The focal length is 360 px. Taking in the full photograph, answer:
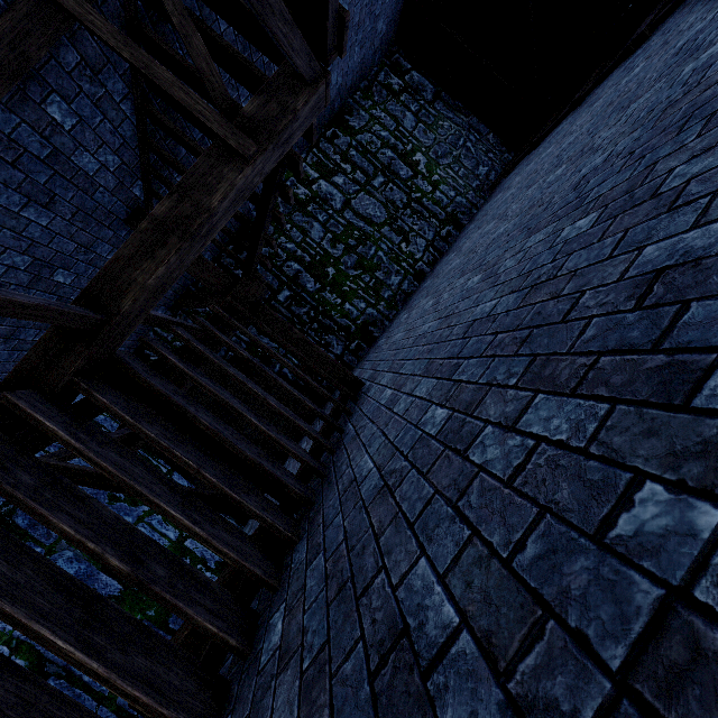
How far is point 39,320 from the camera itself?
2010 millimetres

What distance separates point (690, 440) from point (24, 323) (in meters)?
6.37

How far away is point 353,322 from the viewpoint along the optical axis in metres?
8.37

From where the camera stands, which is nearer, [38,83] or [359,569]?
[359,569]

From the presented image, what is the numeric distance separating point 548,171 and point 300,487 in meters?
4.60

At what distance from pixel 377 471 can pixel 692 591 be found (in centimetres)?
181

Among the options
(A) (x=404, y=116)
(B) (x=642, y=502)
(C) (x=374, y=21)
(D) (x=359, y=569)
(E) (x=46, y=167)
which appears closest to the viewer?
(B) (x=642, y=502)

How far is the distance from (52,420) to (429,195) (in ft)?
27.8

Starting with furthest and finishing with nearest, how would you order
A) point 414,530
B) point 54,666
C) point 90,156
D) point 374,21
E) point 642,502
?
1. point 374,21
2. point 90,156
3. point 54,666
4. point 414,530
5. point 642,502

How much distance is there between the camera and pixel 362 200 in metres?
8.43

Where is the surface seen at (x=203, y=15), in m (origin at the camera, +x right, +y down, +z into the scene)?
(-1.67, -3.69, 3.85)

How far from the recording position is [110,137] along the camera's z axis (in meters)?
3.89

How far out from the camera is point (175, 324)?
3832 millimetres

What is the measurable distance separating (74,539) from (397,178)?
28.8ft

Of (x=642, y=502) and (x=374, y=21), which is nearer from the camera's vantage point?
(x=642, y=502)

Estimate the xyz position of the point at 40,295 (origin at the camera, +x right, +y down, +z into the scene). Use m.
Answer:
(-4.04, -0.80, 4.55)

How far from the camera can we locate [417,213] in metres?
8.58

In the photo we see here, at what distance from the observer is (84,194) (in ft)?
13.4

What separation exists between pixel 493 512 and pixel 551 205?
297 cm

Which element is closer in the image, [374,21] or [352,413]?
[352,413]

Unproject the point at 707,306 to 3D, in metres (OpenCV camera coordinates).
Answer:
(0.97, -0.14, 1.00)

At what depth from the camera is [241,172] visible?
2.71 metres

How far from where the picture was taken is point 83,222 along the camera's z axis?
14.3 ft
